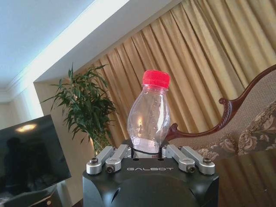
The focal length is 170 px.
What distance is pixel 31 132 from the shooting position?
7.468 feet

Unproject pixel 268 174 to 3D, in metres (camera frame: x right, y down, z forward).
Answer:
(0.329, 0.174, 0.416)

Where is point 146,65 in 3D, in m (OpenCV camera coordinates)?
(0.158, -0.593, 2.582)

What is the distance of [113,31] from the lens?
7.217 feet

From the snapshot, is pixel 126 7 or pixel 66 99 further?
pixel 66 99

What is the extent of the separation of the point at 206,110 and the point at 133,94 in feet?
3.668

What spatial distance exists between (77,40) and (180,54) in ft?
4.481

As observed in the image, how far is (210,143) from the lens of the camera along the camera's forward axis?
62.27 inches

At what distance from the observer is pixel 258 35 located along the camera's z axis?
6.245 feet

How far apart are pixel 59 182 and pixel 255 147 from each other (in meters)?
2.287

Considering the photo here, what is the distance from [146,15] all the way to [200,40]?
75.6 centimetres

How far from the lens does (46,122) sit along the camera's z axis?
2387 millimetres

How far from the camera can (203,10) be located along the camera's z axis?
2.141 m

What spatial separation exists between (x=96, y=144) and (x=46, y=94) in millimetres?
1308

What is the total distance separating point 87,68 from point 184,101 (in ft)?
6.031

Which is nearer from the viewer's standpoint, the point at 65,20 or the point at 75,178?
the point at 65,20

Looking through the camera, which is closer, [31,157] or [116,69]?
[31,157]

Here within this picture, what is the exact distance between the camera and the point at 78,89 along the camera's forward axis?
7.859 ft

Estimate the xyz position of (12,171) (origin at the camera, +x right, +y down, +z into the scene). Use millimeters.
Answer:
(-1547, 832, 2091)

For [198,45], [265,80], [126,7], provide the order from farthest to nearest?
[198,45]
[126,7]
[265,80]

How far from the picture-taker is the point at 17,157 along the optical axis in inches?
84.21

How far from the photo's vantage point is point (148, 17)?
7.260ft

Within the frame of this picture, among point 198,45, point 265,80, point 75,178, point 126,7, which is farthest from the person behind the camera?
point 75,178
